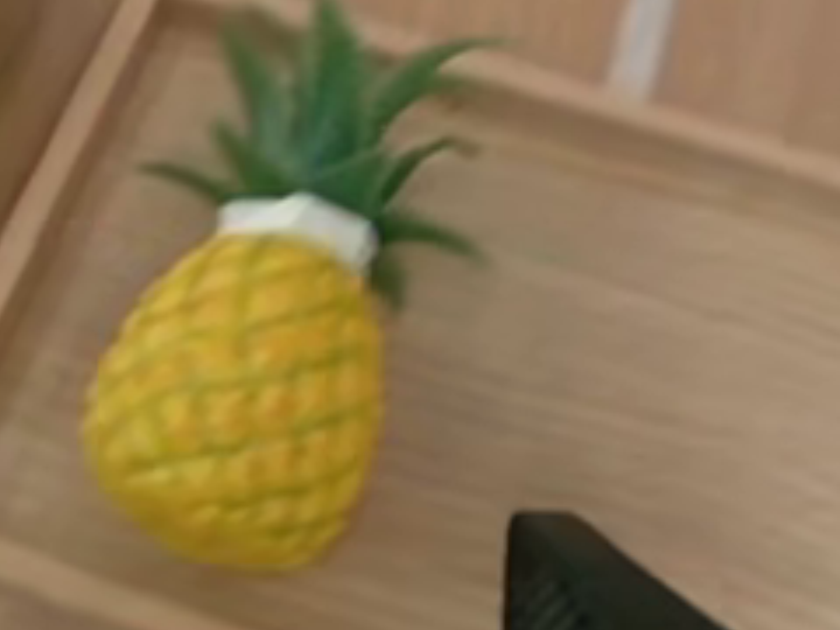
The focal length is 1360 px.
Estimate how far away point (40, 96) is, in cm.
36.1
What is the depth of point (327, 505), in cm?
26.0
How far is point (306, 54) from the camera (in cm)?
29.7
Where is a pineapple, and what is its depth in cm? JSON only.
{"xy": [239, 386], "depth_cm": 25.3}
